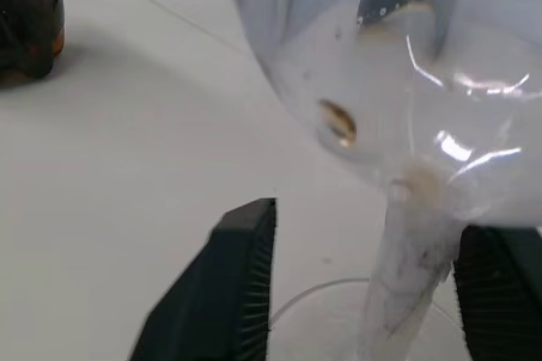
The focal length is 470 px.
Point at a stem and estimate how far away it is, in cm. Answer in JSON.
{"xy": [420, 237], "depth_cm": 8.0}
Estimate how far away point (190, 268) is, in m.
0.071
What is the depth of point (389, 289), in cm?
8.9
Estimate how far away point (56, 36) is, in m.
0.245
